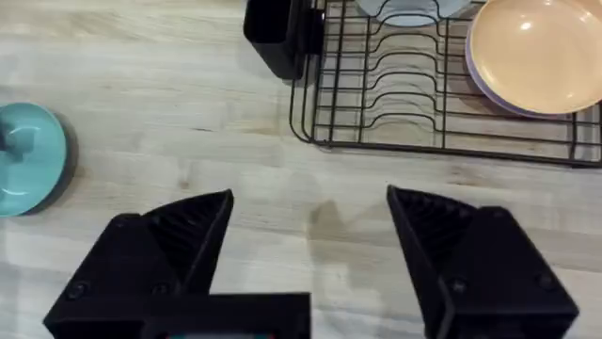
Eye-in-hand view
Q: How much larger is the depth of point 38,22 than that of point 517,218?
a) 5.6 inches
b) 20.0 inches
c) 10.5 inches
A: a
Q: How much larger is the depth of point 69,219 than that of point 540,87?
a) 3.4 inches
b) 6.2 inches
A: a
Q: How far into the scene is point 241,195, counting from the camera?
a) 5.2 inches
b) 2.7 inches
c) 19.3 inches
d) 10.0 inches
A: c
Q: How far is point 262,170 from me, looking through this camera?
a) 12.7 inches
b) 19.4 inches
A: b
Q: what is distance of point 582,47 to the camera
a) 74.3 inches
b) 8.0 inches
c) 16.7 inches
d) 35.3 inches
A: c
